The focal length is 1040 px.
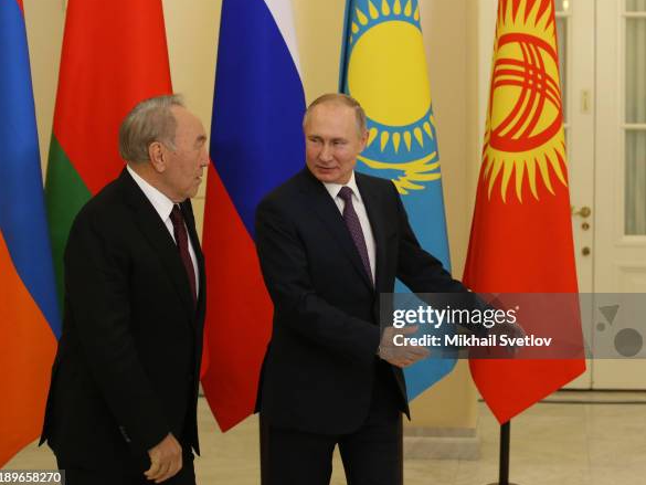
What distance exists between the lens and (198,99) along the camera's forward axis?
5.06 metres

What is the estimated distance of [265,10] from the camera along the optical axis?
3.56m

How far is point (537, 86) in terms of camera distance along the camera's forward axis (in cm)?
357

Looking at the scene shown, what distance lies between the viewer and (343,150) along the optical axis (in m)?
2.53

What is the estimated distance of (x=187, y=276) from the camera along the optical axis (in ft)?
7.84

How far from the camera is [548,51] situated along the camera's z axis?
3.58 m

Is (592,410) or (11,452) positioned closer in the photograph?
(11,452)

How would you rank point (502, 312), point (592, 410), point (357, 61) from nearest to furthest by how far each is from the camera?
point (502, 312), point (357, 61), point (592, 410)

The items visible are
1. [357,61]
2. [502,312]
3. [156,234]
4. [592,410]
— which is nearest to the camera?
[156,234]

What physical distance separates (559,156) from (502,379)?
31.3 inches

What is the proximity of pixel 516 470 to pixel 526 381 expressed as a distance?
3.25 ft

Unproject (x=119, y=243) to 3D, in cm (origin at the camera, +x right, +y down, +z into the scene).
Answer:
(-45, 0, 229)

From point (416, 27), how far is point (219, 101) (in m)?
0.75

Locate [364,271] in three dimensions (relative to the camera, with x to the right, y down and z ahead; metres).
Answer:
(0.10, 0.07, 2.52)

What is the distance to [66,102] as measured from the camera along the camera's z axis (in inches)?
132

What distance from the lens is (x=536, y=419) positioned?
210 inches

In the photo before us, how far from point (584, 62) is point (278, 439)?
3.67m

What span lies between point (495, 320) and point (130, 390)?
3.45 feet

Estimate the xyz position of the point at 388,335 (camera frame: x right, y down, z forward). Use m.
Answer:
(0.15, 0.21, 2.38)

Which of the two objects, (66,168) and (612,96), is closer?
(66,168)

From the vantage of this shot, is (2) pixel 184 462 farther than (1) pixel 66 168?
No

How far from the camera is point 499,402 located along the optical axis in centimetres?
361

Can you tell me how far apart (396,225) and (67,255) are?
85cm
